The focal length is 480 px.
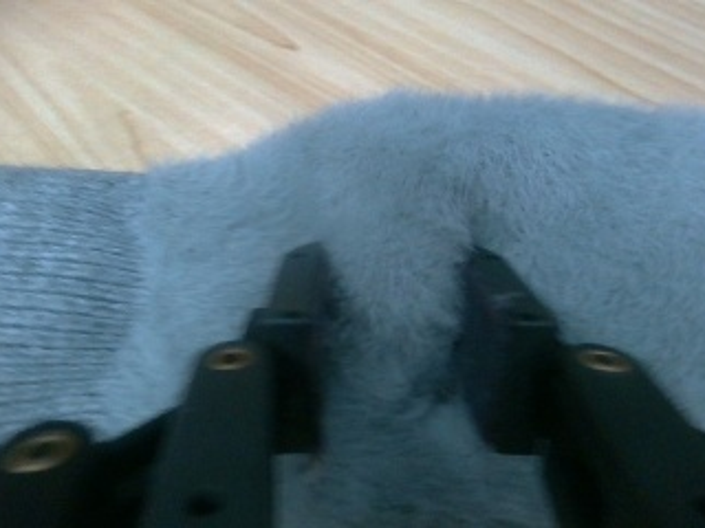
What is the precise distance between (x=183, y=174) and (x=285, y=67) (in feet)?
0.196

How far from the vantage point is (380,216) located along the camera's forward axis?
0.117 m

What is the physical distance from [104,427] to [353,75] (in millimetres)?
128

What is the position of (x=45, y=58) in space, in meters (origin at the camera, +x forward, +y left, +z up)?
(0.168, 0.111, 0.074)

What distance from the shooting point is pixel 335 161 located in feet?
0.434

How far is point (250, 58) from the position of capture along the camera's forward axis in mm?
166

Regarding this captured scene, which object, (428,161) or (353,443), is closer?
(353,443)

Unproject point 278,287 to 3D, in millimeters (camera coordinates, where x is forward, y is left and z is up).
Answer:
(85, 13, -4)

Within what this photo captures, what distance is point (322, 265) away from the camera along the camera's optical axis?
101 mm

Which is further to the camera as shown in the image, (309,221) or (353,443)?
(309,221)

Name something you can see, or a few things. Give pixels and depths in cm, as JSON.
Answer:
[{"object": "grey mitten", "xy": [536, 199], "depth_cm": 12.0}]

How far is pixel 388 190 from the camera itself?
123 mm

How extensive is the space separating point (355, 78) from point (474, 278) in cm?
9.7

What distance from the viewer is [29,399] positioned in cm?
9.1

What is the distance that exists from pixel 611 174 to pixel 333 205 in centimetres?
7.2

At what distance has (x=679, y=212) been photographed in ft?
0.369

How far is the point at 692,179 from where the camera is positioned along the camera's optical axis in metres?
0.121
